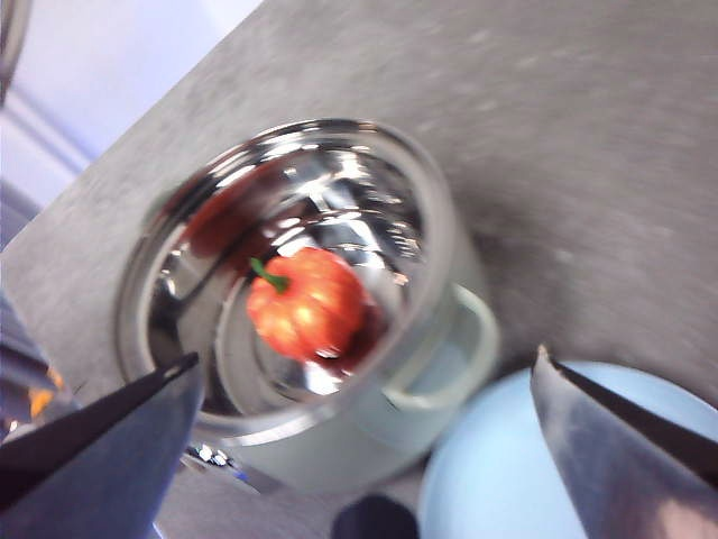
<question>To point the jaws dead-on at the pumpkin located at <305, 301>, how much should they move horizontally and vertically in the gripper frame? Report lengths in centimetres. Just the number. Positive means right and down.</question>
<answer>(-4.1, 6.9)</answer>
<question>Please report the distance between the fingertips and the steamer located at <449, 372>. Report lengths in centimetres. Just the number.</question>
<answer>15.8</answer>
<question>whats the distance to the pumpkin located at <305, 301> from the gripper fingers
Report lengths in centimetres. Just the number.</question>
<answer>20.3</answer>
